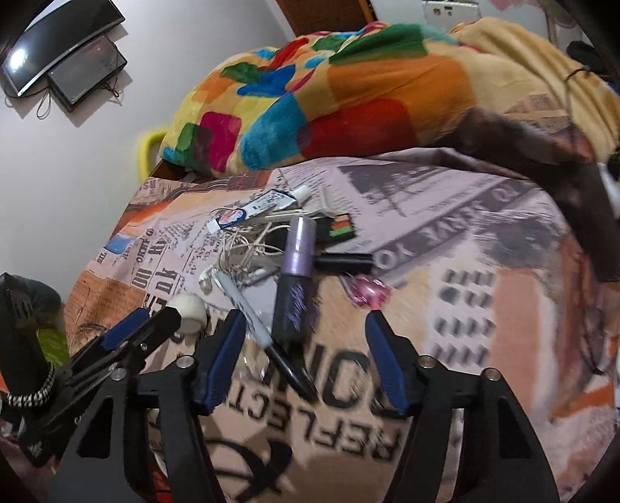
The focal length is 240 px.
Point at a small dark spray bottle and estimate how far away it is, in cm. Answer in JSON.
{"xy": [295, 287], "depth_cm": 15.5}
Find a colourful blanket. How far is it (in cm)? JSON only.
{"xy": [382, 88], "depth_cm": 23.5}
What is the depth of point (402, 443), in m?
0.10
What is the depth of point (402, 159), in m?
0.25
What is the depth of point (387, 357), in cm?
8.4
